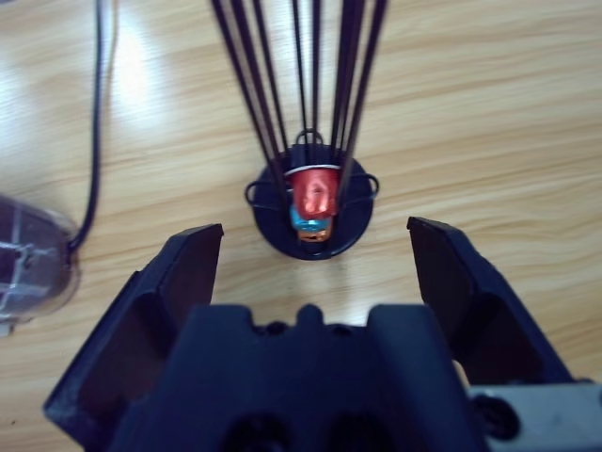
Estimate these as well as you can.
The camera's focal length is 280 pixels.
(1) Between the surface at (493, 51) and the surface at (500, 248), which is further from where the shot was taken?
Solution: the surface at (493, 51)
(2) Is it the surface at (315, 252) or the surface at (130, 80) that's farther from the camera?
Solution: the surface at (130, 80)
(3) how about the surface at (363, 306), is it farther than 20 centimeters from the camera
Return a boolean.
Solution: true
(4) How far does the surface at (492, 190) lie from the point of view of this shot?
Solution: 25.9 centimeters
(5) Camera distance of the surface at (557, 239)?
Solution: 24.8 centimeters
